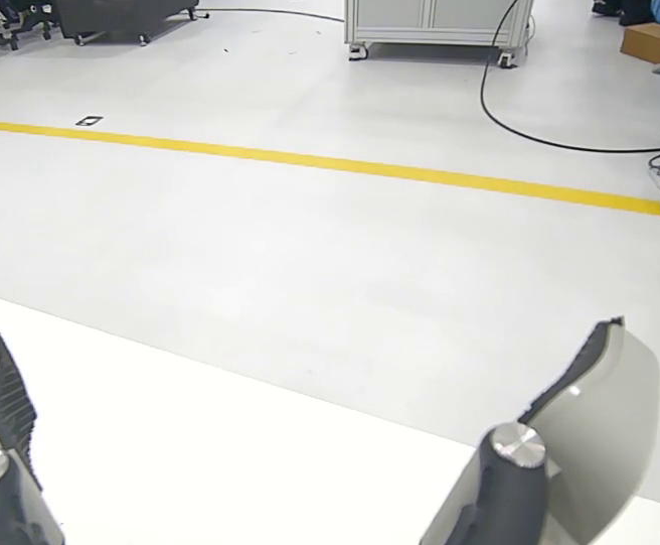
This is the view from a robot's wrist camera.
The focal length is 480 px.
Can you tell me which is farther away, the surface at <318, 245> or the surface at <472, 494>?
the surface at <318, 245>
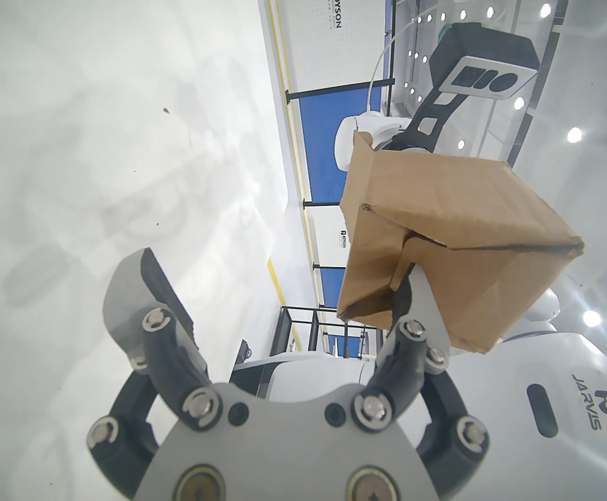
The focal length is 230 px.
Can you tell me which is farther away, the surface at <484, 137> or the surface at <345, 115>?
the surface at <484, 137>
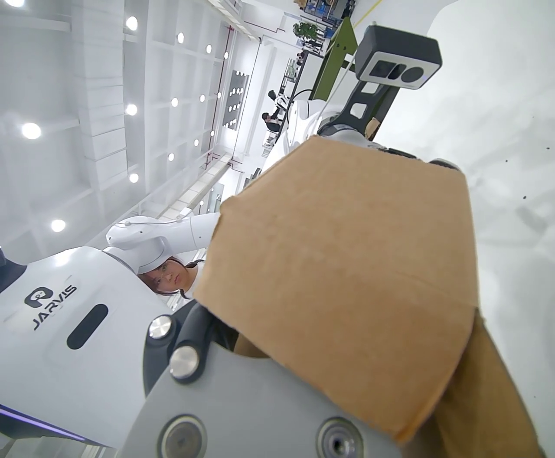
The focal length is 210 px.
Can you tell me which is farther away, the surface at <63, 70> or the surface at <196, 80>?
the surface at <196, 80>
